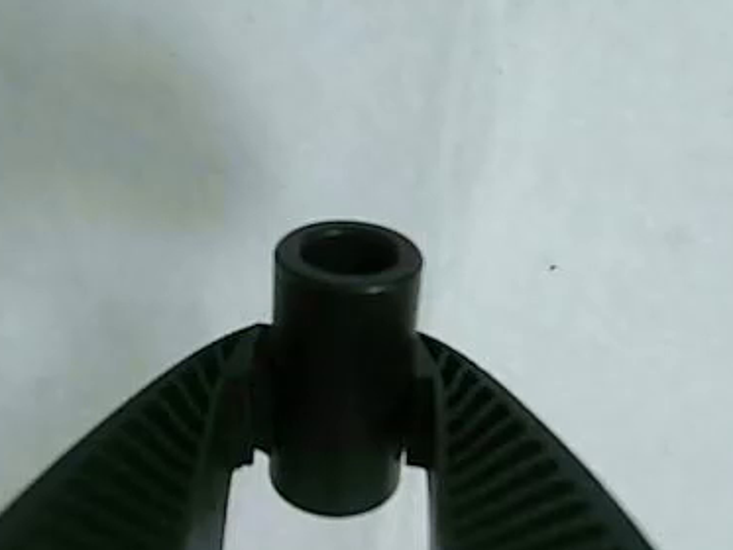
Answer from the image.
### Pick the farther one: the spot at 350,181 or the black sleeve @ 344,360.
the spot at 350,181

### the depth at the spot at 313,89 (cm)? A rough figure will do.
15 centimeters

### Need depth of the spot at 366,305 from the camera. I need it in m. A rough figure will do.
0.12 meters

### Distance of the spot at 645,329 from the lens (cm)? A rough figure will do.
17 centimeters

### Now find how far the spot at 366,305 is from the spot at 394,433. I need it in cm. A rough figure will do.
2 centimeters

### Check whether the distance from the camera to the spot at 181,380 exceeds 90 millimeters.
yep

